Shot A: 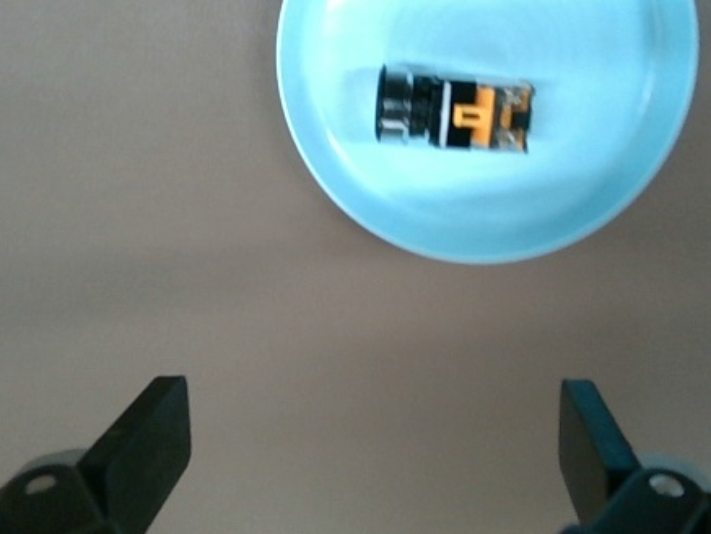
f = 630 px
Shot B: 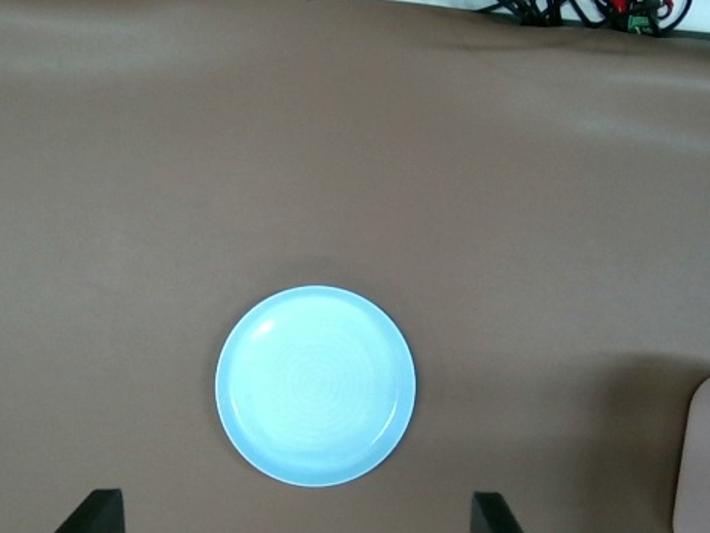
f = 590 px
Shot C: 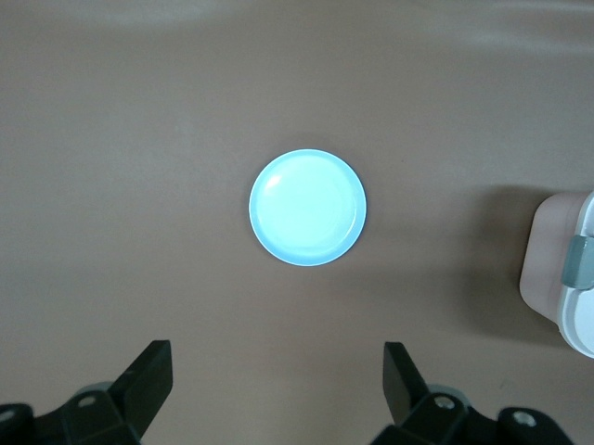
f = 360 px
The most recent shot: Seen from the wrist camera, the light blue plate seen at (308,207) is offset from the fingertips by 23 millimetres to the right.
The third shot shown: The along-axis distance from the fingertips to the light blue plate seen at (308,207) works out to 428 millimetres.
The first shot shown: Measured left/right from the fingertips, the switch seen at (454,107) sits 27 millimetres to the right.
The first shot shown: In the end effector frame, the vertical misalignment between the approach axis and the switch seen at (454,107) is 81 millimetres up.
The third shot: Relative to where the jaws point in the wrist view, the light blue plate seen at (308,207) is 56 millimetres up.
